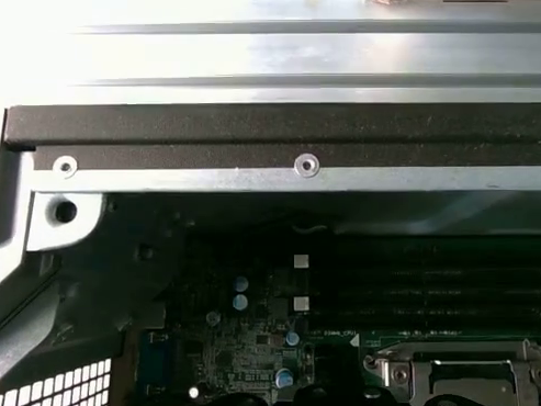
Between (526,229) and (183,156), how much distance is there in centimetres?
19.1

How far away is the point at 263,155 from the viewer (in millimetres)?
89

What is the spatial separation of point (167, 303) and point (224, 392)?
5.4 centimetres

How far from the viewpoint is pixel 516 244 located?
22.3 centimetres

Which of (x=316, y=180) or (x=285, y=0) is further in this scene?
(x=285, y=0)

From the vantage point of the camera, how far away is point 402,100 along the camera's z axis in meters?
0.265

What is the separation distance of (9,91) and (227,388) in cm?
22.7

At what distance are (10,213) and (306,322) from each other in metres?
0.151

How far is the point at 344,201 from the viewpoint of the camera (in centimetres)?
18.5

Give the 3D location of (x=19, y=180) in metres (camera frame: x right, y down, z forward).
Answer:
(-0.052, -0.005, 0.094)

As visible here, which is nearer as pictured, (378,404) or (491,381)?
(378,404)

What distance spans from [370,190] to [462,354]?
167 millimetres

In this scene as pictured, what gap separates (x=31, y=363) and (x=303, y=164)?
0.106 meters

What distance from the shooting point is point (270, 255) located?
0.234m

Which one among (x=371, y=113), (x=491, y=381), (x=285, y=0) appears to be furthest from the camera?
(x=285, y=0)

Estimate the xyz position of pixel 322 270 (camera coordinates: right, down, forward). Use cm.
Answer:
(2.7, 3.5, 22.8)

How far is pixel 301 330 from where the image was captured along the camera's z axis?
0.219 meters

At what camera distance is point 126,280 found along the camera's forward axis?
0.481 ft

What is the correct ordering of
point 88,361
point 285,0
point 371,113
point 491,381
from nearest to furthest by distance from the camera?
point 371,113 < point 88,361 < point 491,381 < point 285,0

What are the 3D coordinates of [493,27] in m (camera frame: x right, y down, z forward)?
(0.146, -0.115, 0.268)

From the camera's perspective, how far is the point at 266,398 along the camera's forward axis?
219 millimetres

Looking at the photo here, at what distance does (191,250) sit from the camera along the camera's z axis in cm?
23.8

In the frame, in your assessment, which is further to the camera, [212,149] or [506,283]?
[506,283]
